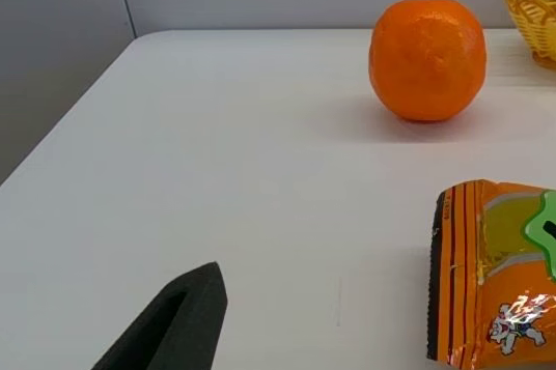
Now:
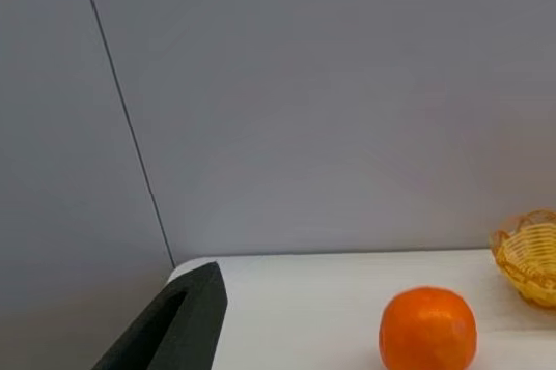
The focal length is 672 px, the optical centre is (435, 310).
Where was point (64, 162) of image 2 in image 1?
out of view
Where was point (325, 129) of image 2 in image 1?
out of view
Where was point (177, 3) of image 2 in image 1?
out of view
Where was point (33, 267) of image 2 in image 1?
out of view
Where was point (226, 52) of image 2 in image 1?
out of view
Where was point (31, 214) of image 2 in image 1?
out of view
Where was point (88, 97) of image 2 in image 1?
out of view
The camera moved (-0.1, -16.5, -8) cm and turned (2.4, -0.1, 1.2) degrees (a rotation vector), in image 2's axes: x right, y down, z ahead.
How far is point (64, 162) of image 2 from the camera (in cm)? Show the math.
In image 1: out of view, so can't triangulate
Estimated depth ~ 61.2 cm
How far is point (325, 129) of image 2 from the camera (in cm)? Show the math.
In image 1: out of view, so can't triangulate
Estimated depth ~ 60.2 cm
